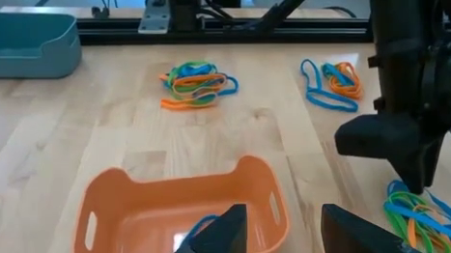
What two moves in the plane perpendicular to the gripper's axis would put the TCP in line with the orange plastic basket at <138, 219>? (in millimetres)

121 millimetres to the left, then 89 millimetres down.

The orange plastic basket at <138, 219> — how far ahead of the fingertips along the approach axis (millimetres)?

161 millimetres.

